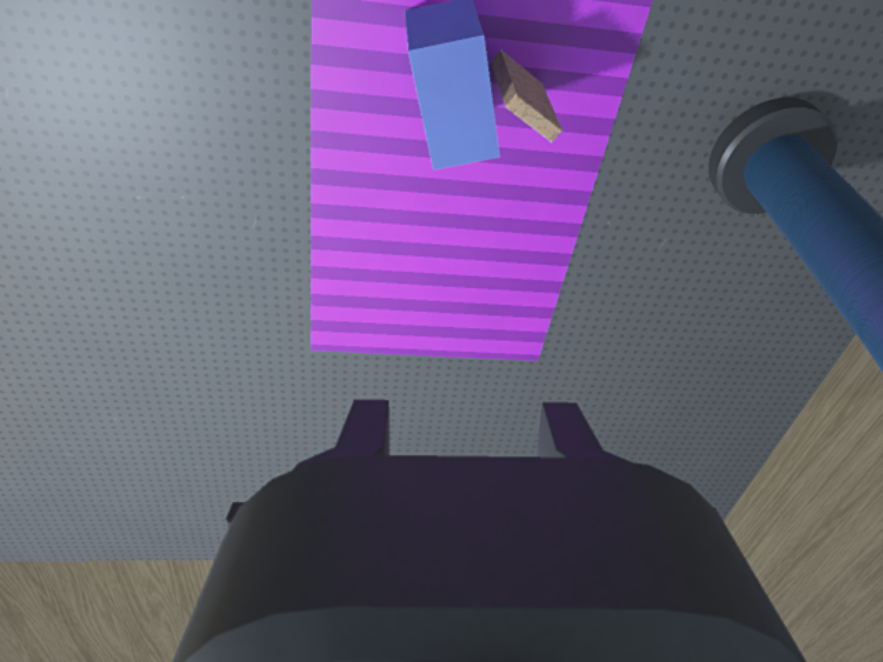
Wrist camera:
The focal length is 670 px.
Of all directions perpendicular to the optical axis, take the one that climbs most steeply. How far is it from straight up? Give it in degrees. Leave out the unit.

47

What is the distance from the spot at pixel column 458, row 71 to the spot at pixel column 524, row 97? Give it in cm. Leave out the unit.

4.6

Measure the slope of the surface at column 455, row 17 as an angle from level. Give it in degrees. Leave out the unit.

90

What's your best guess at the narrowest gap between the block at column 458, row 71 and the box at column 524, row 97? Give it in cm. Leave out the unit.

0.7

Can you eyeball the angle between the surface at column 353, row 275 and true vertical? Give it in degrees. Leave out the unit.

90

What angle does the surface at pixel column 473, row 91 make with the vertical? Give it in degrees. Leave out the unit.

90

